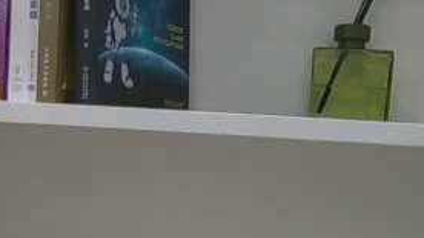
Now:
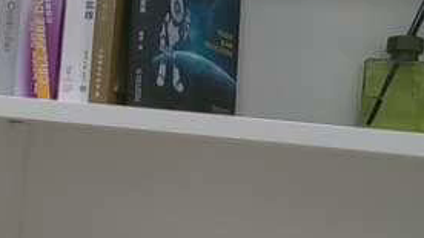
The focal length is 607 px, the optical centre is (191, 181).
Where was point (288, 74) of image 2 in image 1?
[239, 65]
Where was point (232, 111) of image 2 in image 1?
[186, 105]
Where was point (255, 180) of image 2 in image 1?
[212, 171]
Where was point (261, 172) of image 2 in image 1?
[217, 163]
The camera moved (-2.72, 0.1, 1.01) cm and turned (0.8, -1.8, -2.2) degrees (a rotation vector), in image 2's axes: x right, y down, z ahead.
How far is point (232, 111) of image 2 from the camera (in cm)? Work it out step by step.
Same point in image 1: (186, 105)
Lens distortion: small
Corrected for the turn = (186, 105) rotated by (-0.8, 1.8, 2.2) degrees = (208, 114)
Parallax in x = 208 - 232 = -24 px
Pixels from centre = 208 - 191 = 17 px
Depth = (focal length × move right - pixels from centre × move ahead) / parallax = (607 × (-2.72) - 17 × 1.01) / (-24) = (-1651.04 - 17.17) / (-24) = -1668.21 / (-24) = 69.5 cm
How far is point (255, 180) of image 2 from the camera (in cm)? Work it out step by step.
Same point in image 1: (212, 171)
Lens distortion: small
Corrected for the turn = (212, 171) rotated by (-0.8, 1.8, 2.2) degrees = (231, 181)
Parallax in x = 231 - 255 = -24 px
Pixels from centre = 231 - 191 = 40 px
Depth = (focal length × move right - pixels from centre × move ahead) / parallax = (607 × (-2.72) - 40 × 1.01) / (-24) = (-1651.04 - 40.4) / (-24) = -1691.44 / (-24) = 70.5 cm
